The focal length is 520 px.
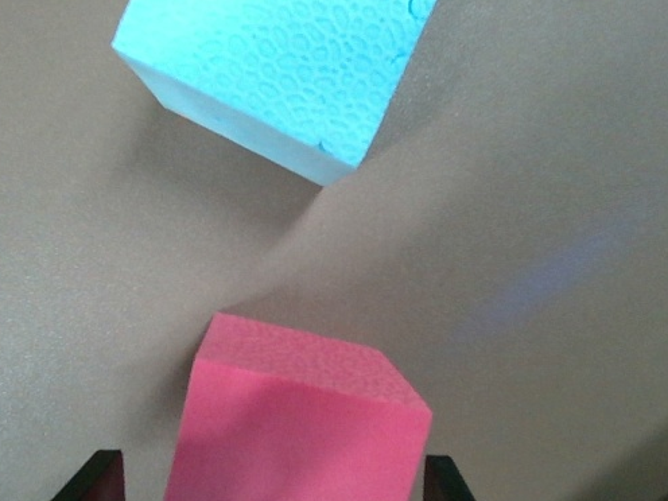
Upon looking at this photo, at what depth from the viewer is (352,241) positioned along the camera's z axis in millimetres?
178

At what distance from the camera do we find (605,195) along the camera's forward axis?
19.0 centimetres

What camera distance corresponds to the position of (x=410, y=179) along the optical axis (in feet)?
0.589

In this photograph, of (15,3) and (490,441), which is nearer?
(15,3)

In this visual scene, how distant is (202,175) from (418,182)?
7.2 centimetres

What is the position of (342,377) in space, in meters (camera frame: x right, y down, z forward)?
(0.002, 0.033, 0.134)

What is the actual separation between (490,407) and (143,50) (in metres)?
0.160

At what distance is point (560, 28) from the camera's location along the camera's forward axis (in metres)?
0.184

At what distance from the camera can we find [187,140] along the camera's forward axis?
0.168 metres

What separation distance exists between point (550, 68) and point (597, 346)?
0.329ft

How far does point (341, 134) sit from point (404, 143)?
70 millimetres

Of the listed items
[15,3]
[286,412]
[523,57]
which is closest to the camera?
[286,412]

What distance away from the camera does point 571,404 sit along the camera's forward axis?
19.3cm

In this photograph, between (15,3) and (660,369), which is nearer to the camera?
(15,3)

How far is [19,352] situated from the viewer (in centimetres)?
16.4

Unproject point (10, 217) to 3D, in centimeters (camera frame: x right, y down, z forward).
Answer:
(-10.4, -1.1, 16.2)

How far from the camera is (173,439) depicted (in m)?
0.173
